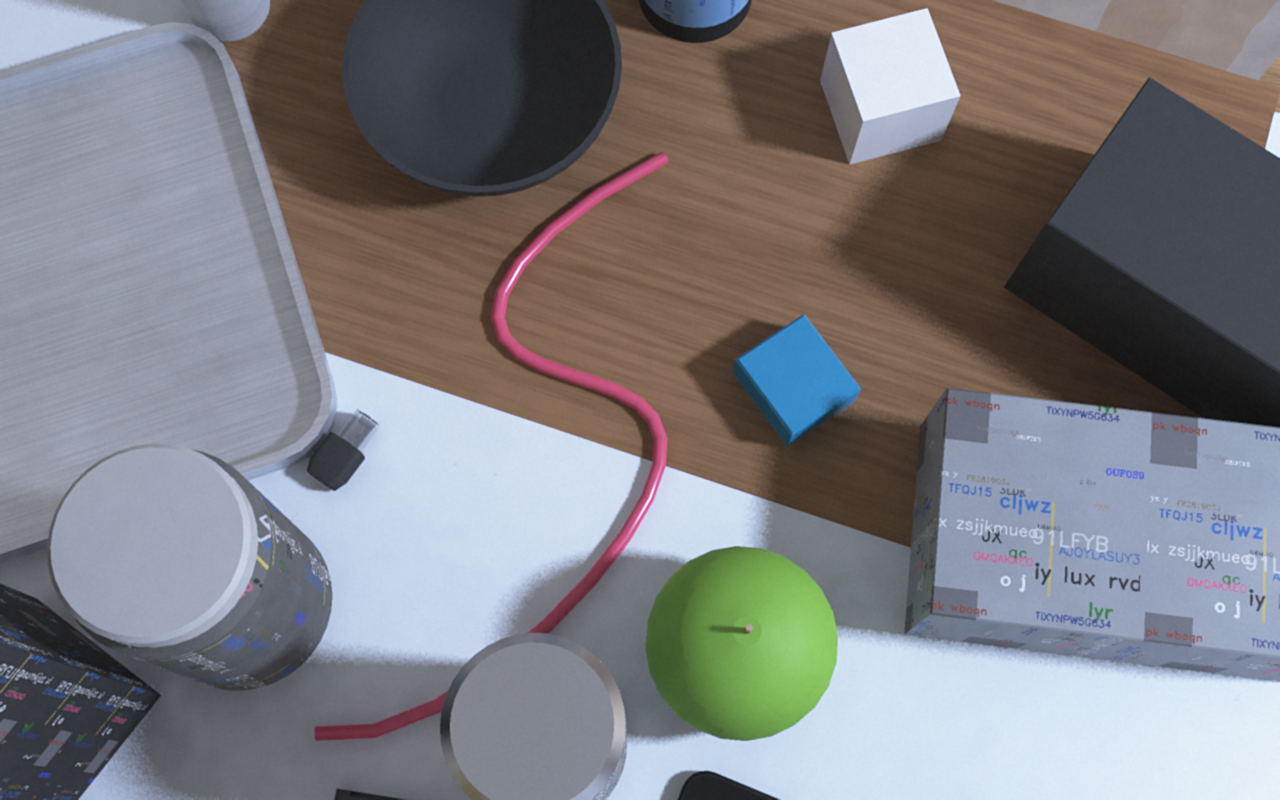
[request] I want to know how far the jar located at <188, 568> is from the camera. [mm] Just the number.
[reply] 539
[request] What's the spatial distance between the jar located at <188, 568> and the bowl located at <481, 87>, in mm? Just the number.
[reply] 304
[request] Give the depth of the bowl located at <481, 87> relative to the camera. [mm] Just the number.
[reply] 745
